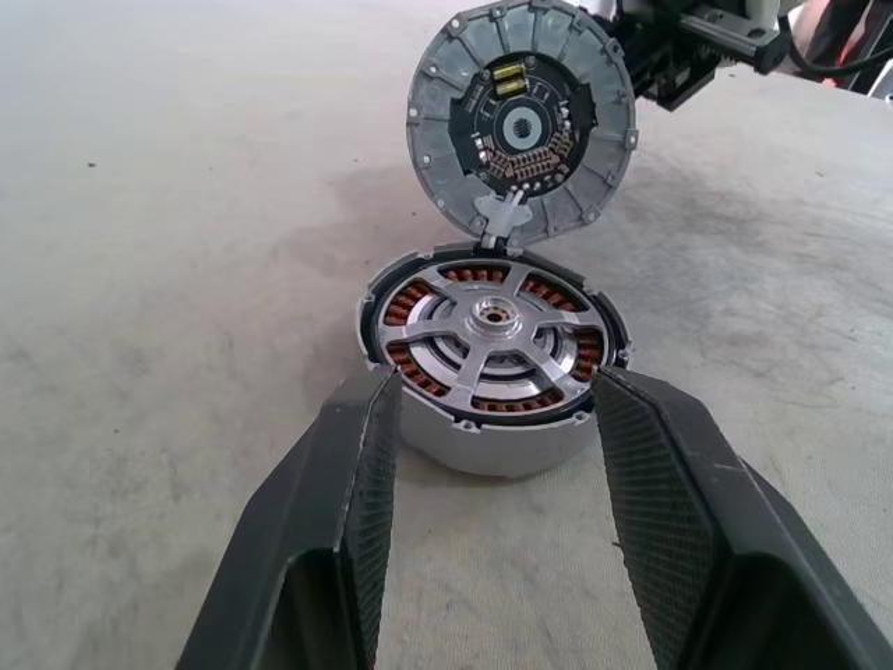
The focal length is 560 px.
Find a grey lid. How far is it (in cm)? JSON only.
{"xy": [550, 28], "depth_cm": 17.2}
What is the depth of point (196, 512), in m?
0.147
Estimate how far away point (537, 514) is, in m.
0.157
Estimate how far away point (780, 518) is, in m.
0.063
